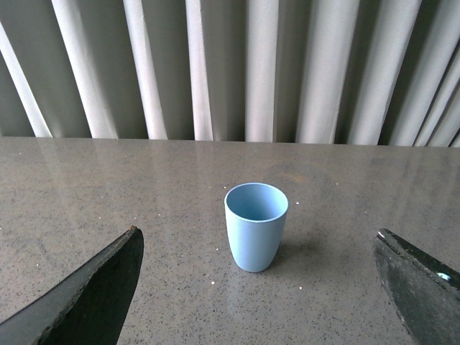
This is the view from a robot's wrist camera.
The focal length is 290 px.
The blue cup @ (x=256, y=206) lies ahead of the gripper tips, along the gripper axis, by 24.3 cm.
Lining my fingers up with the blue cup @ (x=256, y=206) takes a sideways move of 2.8 cm to the right.
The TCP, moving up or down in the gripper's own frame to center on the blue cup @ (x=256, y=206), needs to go 16.3 cm down.
